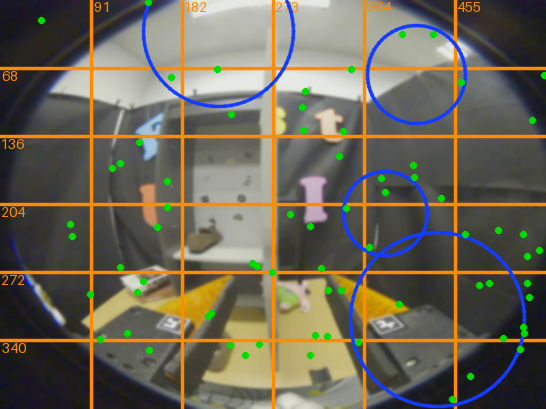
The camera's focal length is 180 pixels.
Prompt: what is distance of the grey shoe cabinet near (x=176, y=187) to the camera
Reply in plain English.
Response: Depth: 64.6 cm.

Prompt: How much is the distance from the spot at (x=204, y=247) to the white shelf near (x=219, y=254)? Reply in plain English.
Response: That's roughly 6.8 cm.

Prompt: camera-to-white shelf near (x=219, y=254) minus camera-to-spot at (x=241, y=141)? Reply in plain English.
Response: Looks like -16.3 cm.

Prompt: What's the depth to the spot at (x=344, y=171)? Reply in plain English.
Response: Around 106.8 cm.

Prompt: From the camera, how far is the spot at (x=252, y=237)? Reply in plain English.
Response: Roughly 80.7 cm.

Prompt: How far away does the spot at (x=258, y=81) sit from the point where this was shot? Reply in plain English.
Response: The depth is 105.6 cm.

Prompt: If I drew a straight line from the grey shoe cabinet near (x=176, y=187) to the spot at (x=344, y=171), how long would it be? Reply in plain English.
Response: 93.8 cm

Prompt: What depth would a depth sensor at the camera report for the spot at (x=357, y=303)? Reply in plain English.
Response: 9.2 cm from the camera.

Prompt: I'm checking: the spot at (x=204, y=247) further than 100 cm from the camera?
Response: Nope.

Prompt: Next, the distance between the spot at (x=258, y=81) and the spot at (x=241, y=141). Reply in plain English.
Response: It's about 76.6 cm.

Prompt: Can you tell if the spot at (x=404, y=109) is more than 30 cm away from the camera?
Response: Yep.

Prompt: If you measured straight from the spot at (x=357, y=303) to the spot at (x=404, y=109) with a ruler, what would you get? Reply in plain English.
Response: My estimate is 114.3 cm.

